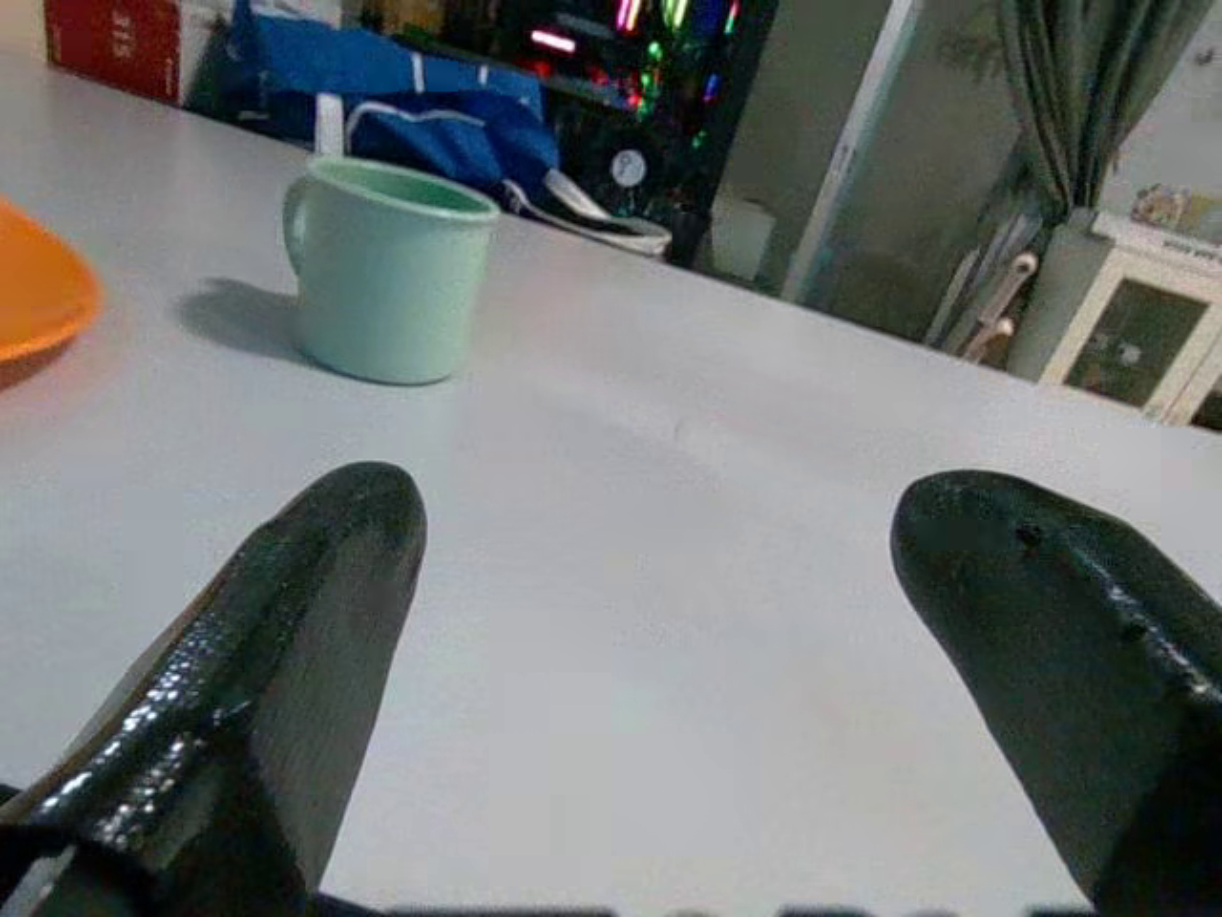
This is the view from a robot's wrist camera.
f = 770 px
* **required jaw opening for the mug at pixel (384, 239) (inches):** 3.3
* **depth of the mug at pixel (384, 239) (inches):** 12.1
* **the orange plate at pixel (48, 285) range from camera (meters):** 0.315
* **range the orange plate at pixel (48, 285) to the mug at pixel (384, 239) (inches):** 5.6
